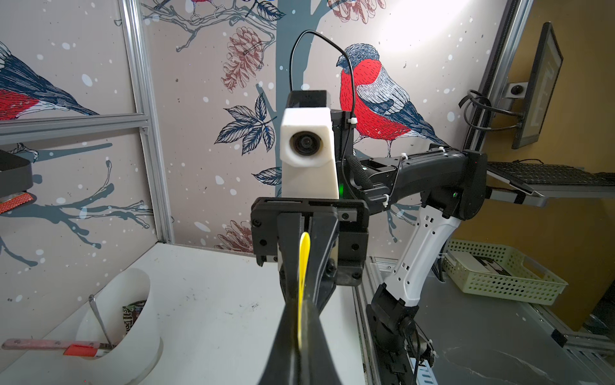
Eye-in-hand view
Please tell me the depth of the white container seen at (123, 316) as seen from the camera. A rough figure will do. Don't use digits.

Forty-three centimetres.

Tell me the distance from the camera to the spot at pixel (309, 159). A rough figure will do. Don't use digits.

Fifteen centimetres.

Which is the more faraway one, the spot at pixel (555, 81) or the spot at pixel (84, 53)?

The spot at pixel (555, 81).

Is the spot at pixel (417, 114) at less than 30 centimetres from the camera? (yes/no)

No.

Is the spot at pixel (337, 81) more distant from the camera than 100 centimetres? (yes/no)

No.

